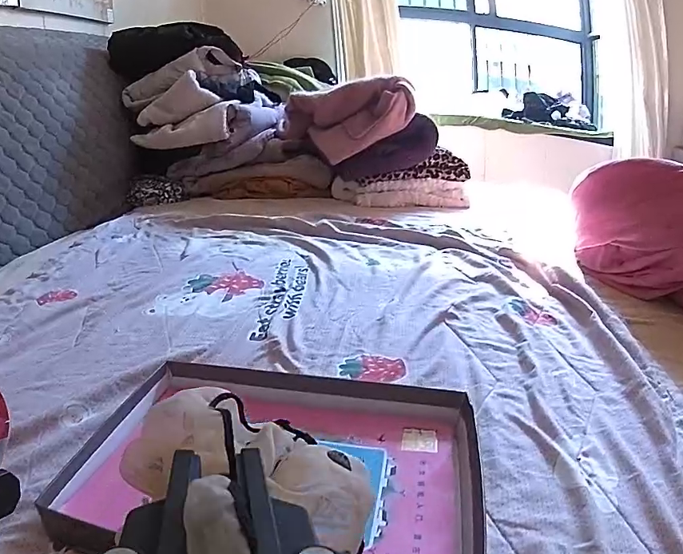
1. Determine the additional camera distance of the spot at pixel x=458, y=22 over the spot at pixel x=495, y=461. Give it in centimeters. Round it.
The spot at pixel x=458, y=22 sits 272 centimeters further back.
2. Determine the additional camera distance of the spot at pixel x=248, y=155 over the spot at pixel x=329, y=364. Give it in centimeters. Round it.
The spot at pixel x=248, y=155 sits 82 centimeters further back.
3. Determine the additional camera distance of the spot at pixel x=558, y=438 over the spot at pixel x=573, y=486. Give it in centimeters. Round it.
The spot at pixel x=558, y=438 sits 6 centimeters further back.
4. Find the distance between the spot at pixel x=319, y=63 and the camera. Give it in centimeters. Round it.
The camera is 263 centimeters from the spot at pixel x=319, y=63.
